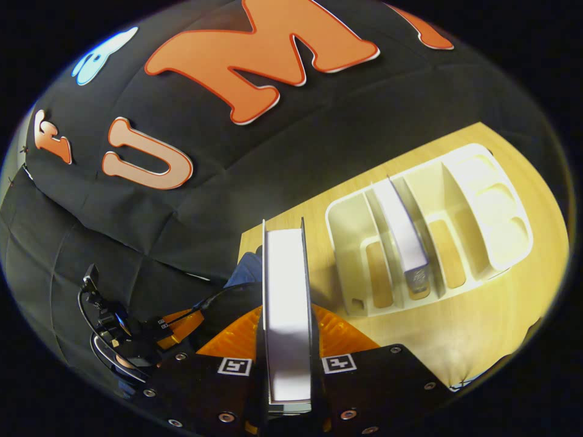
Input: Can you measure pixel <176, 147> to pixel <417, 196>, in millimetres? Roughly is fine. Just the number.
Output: 560
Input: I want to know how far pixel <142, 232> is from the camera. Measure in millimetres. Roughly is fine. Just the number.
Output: 605
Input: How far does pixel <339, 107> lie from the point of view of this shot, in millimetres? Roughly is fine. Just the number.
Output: 358
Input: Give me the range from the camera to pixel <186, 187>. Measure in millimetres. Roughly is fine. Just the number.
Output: 515
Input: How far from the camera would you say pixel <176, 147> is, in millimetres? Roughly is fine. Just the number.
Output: 386
